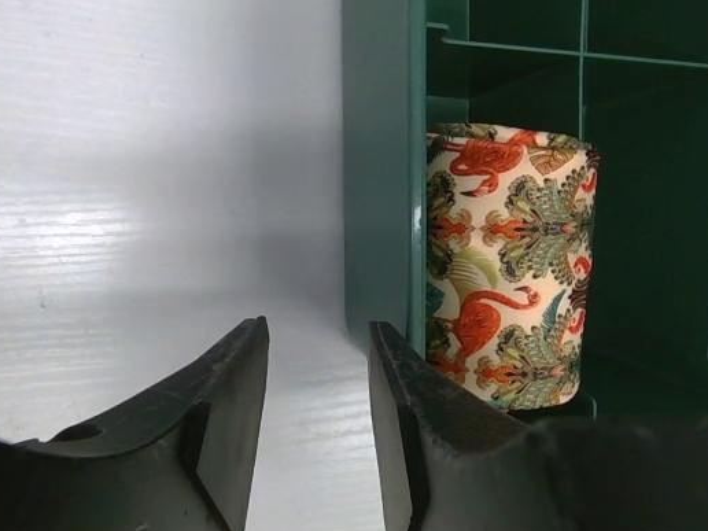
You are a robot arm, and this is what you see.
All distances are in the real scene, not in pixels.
How long would a straight line from pixel x=415, y=358 to pixel x=666, y=412 be? Reply in plain English.
=> I'd say 4.6 inches.
How long would a straight line from pixel x=314, y=395 to pixel x=166, y=3 be? Reply in plain English.
=> I'd say 6.2 inches.
How long would a straight line from pixel x=369, y=39 to pixel x=194, y=368 be? Reply in plain English.
=> I'd say 4.5 inches.
Say the depth of pixel x=166, y=3. Reply in plain English.
=> 7.3 inches, roughly.
What's the distance from my viewpoint to pixel x=415, y=358? Reply in plain English.
=> Close to 4.3 inches.
How far does pixel x=369, y=39 lie from the point of view of this shot? Reply in plain English.
=> Depth: 6.5 inches.
Determine whether pixel x=194, y=368 is positioned at a distance of less than 2.1 inches from the camera. Return a boolean.
=> false
Would pixel x=666, y=412 be more than 20 inches from the camera in this shot? Return a boolean.
=> false
